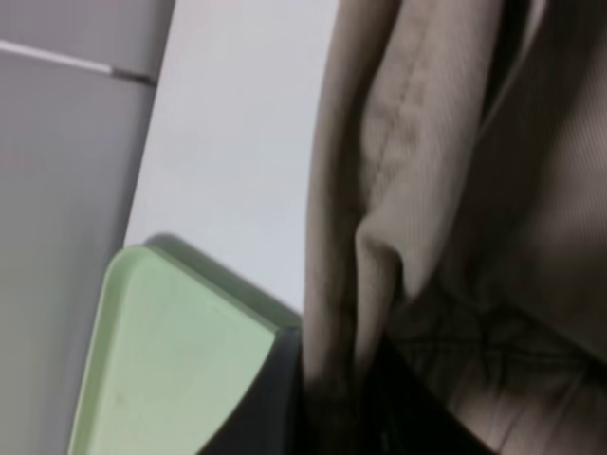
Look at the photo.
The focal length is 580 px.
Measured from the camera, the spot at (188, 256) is 31.2 cm away.
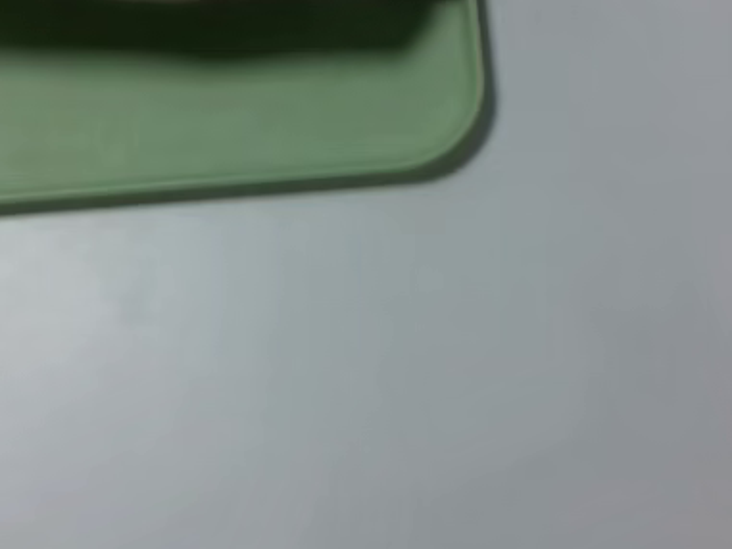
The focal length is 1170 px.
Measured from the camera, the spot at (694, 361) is 41.5 cm away.
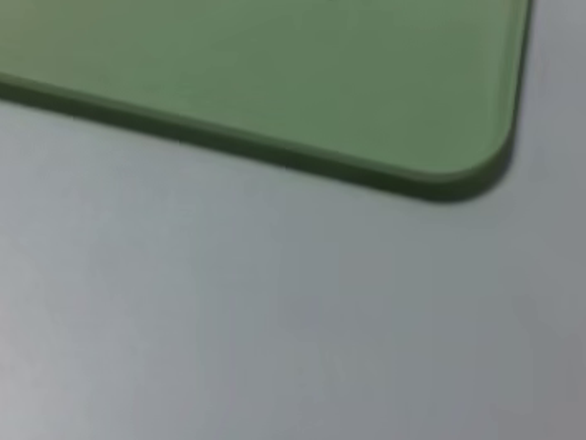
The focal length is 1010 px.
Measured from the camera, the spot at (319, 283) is 37.9 cm away.
